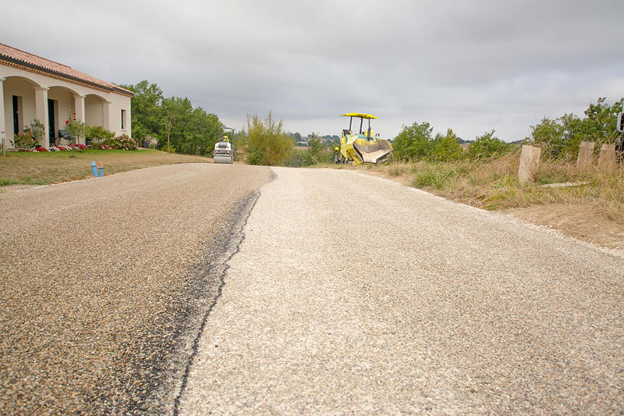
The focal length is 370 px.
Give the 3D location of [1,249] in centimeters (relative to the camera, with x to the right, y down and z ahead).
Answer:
(-269, 36, 318)

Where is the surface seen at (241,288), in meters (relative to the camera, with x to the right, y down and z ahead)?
(-0.50, 0.57, 2.62)

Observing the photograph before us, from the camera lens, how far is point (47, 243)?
3.38 metres

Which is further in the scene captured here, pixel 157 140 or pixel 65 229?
pixel 157 140

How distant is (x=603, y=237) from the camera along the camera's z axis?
13.4 feet

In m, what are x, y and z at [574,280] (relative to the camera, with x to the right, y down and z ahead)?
(2.08, 0.57, 2.90)

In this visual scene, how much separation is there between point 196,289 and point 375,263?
1.51 metres

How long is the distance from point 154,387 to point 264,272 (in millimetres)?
1431

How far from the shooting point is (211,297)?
245 centimetres

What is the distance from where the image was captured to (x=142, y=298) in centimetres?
235

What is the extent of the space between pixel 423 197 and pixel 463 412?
6.39m

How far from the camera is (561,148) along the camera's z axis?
9.27 meters

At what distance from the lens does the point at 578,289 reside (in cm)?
271

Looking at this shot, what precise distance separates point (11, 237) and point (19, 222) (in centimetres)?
78

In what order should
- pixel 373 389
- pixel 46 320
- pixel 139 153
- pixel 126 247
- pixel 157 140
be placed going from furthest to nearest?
pixel 157 140
pixel 139 153
pixel 126 247
pixel 46 320
pixel 373 389

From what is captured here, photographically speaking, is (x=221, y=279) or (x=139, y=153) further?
(x=139, y=153)

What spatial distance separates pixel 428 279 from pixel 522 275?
0.83 metres

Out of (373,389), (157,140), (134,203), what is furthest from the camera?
(157,140)

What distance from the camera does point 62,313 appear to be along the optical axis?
2.12 metres

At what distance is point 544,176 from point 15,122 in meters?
23.1

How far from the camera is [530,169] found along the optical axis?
23.4ft

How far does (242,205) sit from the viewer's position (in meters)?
5.85

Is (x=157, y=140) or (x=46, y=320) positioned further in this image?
(x=157, y=140)
